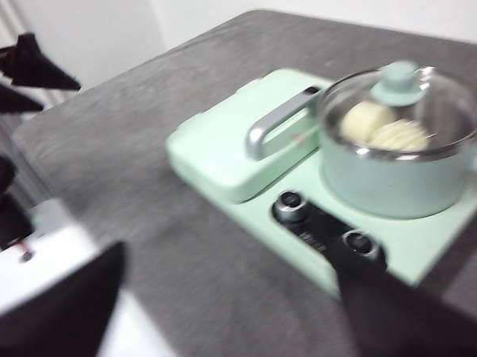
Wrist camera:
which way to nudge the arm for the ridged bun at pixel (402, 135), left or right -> Right!
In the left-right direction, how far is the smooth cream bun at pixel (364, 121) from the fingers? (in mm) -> Just about 147 mm right.
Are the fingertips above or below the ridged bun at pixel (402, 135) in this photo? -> The fingertips appear below the ridged bun at pixel (402, 135) in the photo.
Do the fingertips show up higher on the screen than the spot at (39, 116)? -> No.
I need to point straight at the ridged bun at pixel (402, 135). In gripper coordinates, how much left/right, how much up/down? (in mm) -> The gripper should go 175 mm right and 32 mm down.
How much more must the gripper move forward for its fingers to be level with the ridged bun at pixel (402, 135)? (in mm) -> Something like 245 mm.
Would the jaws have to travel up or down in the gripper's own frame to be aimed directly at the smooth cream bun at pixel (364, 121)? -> Move down.
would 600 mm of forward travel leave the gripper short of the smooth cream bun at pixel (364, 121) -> No
